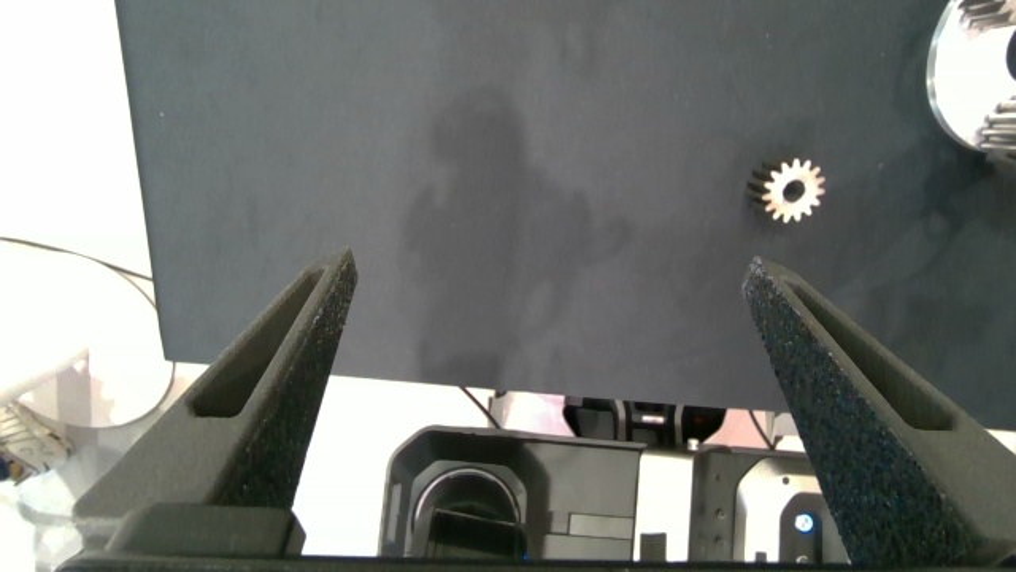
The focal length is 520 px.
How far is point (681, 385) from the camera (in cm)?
41.6
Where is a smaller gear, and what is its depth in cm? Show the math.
Location: (785, 188)
Opposite edges: (782, 164), (792, 218)
Span in pixels = sqrt((792 - 782)^2 + (218 - 164)^2) = 55 px
Physical span: about 3.6 cm
Depth = focal length * physical span / span in pixels = 520 * 3.6 / 55 = 34.0 cm
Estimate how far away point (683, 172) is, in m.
0.359
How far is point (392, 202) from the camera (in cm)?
36.3
